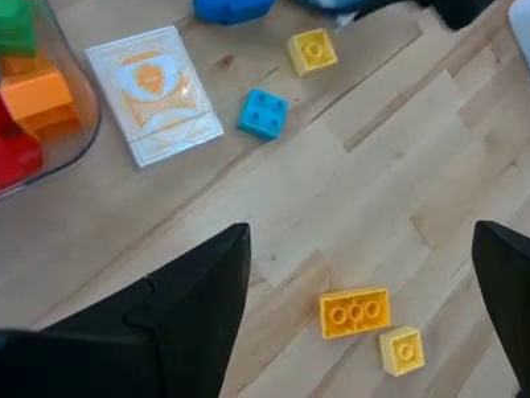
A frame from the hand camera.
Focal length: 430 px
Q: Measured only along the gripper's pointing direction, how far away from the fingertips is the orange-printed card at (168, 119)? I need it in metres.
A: Around 0.208 metres forward.
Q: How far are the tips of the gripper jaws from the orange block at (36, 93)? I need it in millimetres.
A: About 221 millimetres straight-line.
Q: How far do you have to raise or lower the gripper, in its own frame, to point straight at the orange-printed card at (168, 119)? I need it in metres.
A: Shift 0.021 metres down.
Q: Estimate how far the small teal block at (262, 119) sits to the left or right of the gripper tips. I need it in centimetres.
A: 6.2 centimetres left, approximately.
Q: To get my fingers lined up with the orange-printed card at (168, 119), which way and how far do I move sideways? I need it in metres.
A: Something like 0.126 metres left.
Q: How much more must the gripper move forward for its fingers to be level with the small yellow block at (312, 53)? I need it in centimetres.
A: That'd be 28.9 centimetres.
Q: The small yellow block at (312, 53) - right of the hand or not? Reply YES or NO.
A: NO.
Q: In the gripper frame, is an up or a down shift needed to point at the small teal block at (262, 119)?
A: Move down.
